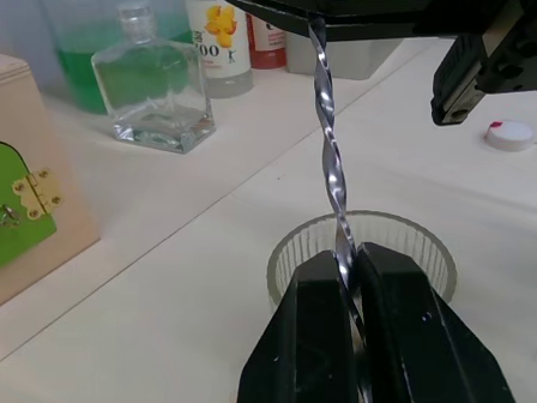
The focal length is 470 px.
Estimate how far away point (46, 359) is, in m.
0.265
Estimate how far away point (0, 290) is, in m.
0.288
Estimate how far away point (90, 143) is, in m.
0.467
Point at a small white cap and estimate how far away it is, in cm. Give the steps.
Pixel: (506, 136)
Opposite edges: (484, 136), (532, 136)
Size in pixels = 532 - 484 = 48 px
Actual size ≈ 3.9 cm
Distance from the camera = focal length × actual size / size in pixels = 470 × 3.9 / 48 = 38.2 cm
